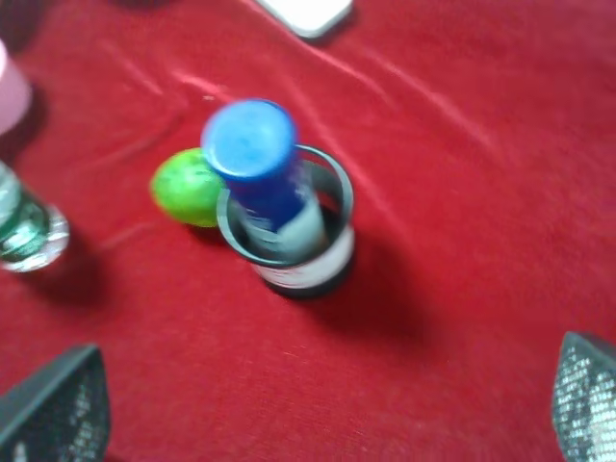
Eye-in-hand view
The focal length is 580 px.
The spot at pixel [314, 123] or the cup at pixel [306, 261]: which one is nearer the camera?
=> The cup at pixel [306, 261]
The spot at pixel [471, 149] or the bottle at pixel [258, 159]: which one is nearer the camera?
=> The bottle at pixel [258, 159]
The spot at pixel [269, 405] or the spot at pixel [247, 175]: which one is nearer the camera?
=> The spot at pixel [247, 175]
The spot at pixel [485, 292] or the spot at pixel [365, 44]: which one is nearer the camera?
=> The spot at pixel [485, 292]
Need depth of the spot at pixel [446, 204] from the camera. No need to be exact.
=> Approximately 18 inches
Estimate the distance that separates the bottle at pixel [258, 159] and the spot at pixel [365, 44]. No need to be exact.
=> Approximately 11 inches
